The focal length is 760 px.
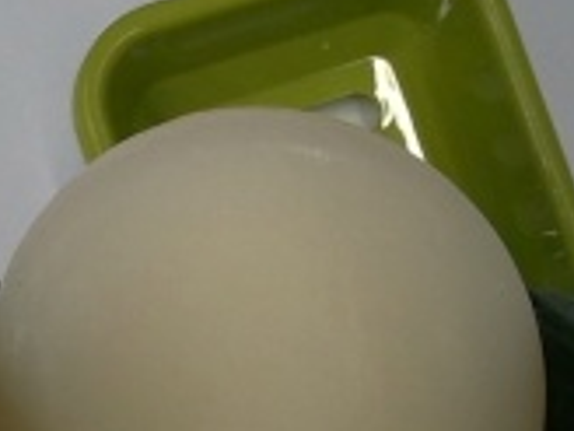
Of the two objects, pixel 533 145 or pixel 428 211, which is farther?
pixel 533 145

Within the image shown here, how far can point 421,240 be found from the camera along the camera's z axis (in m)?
0.08

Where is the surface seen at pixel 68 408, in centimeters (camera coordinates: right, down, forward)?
(-2.2, 1.9, 7.4)

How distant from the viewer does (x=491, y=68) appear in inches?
6.64

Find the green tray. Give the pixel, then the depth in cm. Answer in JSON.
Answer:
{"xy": [484, 117], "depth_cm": 17.3}

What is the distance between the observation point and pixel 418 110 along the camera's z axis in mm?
189

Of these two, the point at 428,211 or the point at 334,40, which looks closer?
the point at 428,211

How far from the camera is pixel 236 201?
7.5cm

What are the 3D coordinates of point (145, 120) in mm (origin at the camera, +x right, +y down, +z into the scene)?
(-33, -22, 176)

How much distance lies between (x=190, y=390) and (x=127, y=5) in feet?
0.48

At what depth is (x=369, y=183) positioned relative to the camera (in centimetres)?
7.9

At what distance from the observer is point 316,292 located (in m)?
0.07

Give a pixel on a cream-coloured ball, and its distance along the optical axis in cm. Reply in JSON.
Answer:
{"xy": [260, 387], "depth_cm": 7.3}

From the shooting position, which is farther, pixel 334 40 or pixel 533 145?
pixel 334 40

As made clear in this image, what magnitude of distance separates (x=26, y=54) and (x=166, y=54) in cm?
4.7

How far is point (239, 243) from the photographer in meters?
0.07

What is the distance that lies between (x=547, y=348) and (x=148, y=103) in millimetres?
114

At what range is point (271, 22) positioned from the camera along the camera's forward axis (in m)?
0.17

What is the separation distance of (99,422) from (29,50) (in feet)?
0.47
